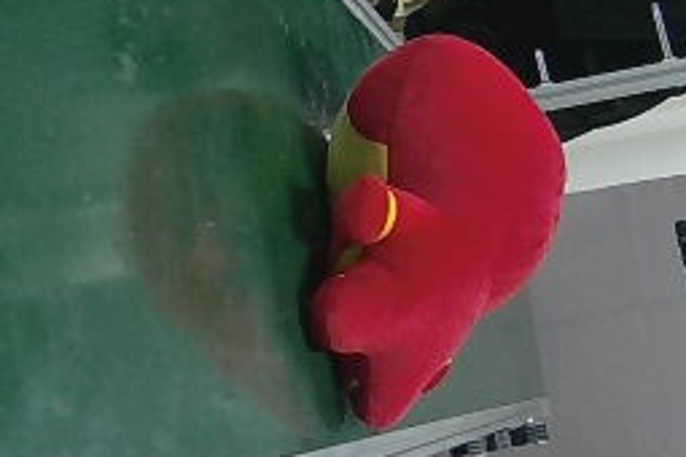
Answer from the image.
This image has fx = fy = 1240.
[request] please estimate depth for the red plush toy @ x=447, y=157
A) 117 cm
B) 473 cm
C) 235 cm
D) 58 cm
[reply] D
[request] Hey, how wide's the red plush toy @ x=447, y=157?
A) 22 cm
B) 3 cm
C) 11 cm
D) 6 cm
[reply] C
